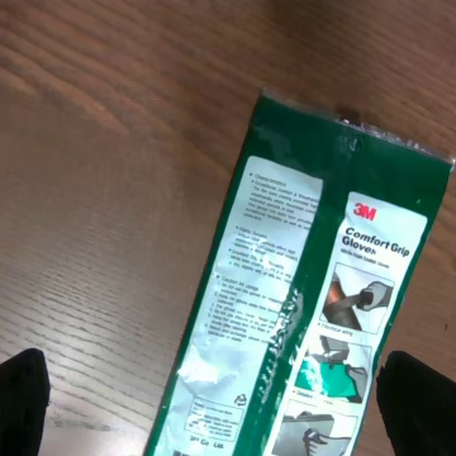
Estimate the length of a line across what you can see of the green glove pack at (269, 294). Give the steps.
Real size ≈ 13.2 cm
Opposite edges: (203, 273), (387, 333)
Apparent size = √((387 − 203)² + (333 − 273)²) = 194 px
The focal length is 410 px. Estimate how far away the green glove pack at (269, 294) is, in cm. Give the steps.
Distance from the camera = focal length × real size / apparent size = 410 × 13.2 / 194 = 27.9 cm
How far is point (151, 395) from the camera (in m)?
0.272
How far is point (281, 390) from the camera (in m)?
0.266
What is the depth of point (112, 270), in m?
0.265
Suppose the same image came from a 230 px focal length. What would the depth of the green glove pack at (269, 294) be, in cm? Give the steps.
Distance from the camera = focal length × real size / apparent size = 230 × 13.2 / 194 = 15.6 cm
